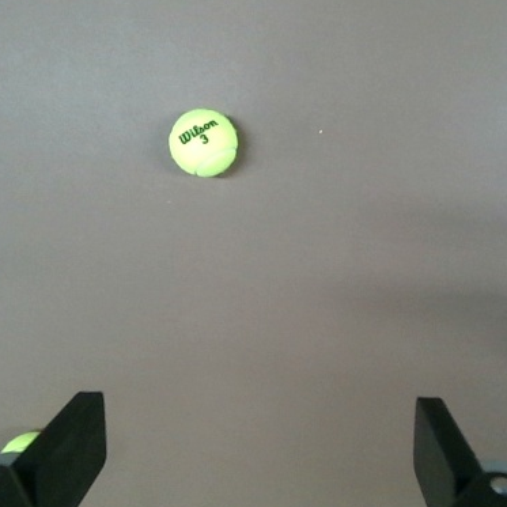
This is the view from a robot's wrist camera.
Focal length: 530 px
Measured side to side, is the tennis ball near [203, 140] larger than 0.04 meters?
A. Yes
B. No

A. Yes

